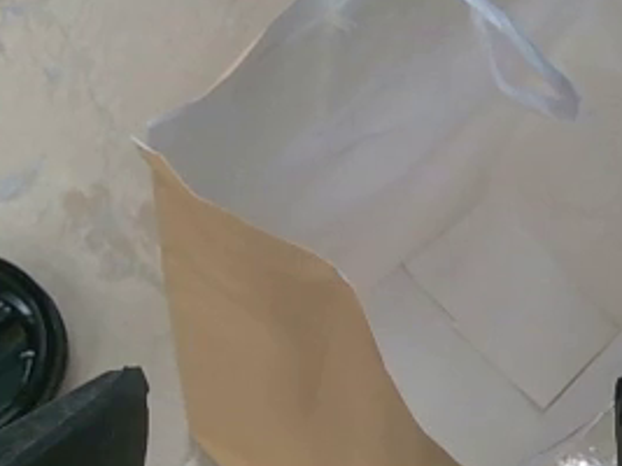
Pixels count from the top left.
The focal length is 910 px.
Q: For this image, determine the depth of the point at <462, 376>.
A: 46.4 cm
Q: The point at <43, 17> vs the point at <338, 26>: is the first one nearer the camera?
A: no
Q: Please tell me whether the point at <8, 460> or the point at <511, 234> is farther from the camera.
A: the point at <511, 234>
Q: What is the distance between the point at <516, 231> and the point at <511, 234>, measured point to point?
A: 0.3 cm
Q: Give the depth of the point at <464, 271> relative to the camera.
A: 49.0 cm
